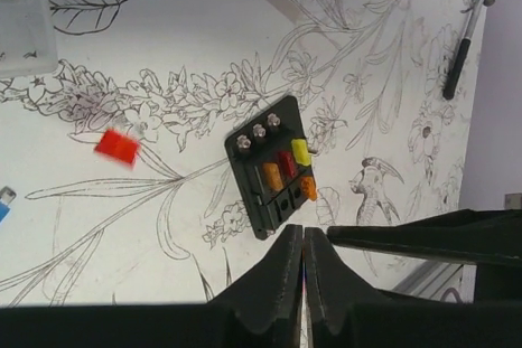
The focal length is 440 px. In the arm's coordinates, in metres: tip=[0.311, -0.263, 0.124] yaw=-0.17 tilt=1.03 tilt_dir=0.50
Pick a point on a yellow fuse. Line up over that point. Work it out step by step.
Yellow fuse: at (300, 151)
Going straight down, the gripper lands at: (106, 173)
Offset right in the picture ~ 0.121 m
Offset up in the picture ~ -0.009 m, after correcting for the viewing angle (in raw pixels, the point is above the landing spot)
Picture right, in the arm's axes = (cos(yaw), sin(yaw)) = (cos(-0.17), sin(-0.17)) = (0.986, -0.169)
Picture up, in the arm's axes = (-sin(yaw), cos(yaw)) = (0.169, 0.986)
Move = offset right * picture right + offset up * picture up = 0.121 * (0.986, -0.169) + (-0.009) * (0.169, 0.986) = (0.118, -0.029) m
New position = tip + move = (0.311, -0.263) + (0.118, -0.029) = (0.429, -0.292) m
Length of the move = sqrt(0.118**2 + (-0.029)**2) = 0.122 m
Lined up to begin with (within 0.02 m)? 0.122 >= 0.02, so no
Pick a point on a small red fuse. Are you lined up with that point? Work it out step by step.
Small red fuse: at (117, 146)
Going straight down, the gripper lands at: (106, 173)
Offset right in the picture ~ 0.007 m
Offset up in the picture ~ 0.012 m
Picture right, in the arm's axes = (cos(yaw), sin(yaw)) = (cos(-0.17), sin(-0.17)) = (0.986, -0.169)
Picture up, in the arm's axes = (-sin(yaw), cos(yaw)) = (0.169, 0.986)
Move = offset right * picture right + offset up * picture up = 0.007 * (0.986, -0.169) + 0.012 * (0.169, 0.986) = (0.009, 0.011) m
New position = tip + move = (0.311, -0.263) + (0.009, 0.011) = (0.320, -0.252) m
Length of the move = sqrt(0.009**2 + 0.011**2) = 0.014 m
Lined up (within 0.02 m)? 0.014 < 0.02, so yes
